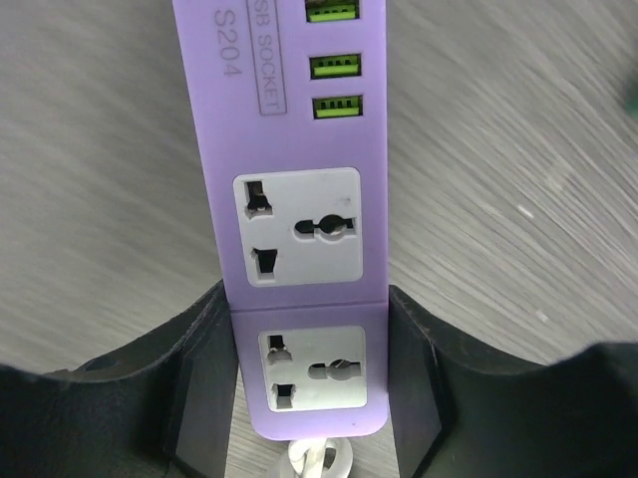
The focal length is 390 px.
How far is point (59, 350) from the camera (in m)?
0.16
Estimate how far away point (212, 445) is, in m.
0.10
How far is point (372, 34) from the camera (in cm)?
8.9
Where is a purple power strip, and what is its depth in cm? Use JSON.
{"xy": [249, 50], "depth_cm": 8.9}
